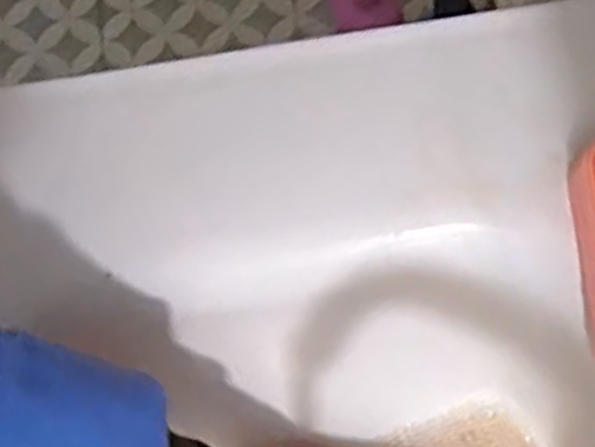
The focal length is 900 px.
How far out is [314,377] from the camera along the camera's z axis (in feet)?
1.660

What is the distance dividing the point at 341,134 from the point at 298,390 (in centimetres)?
14.7

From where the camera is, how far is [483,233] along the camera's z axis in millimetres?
460

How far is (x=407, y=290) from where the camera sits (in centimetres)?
46.9

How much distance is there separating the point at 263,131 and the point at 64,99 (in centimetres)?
10.8

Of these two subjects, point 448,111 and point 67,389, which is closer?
point 67,389

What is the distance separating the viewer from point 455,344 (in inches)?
19.10

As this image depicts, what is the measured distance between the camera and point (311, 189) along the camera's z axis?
0.478 m

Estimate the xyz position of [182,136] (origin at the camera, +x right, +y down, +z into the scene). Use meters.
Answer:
(-0.061, -0.046, 0.491)

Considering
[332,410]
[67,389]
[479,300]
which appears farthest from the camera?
[332,410]

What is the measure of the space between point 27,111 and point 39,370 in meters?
0.193

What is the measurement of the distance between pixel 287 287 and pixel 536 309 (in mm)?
130

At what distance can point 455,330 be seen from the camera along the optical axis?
47.9 centimetres

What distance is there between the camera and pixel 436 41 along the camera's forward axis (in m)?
0.480

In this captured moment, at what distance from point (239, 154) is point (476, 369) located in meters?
0.174

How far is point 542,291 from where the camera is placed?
457mm

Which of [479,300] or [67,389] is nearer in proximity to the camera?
[67,389]

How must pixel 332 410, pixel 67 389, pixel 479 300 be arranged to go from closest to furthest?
pixel 67 389
pixel 479 300
pixel 332 410

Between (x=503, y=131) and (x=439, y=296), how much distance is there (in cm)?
9.2

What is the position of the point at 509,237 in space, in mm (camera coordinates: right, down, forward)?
(109, 7, 457)

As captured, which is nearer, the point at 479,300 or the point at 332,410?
the point at 479,300

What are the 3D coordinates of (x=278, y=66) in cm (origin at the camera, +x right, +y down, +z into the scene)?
(-1.0, -8.4, 48.8)

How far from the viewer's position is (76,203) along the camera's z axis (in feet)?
1.593
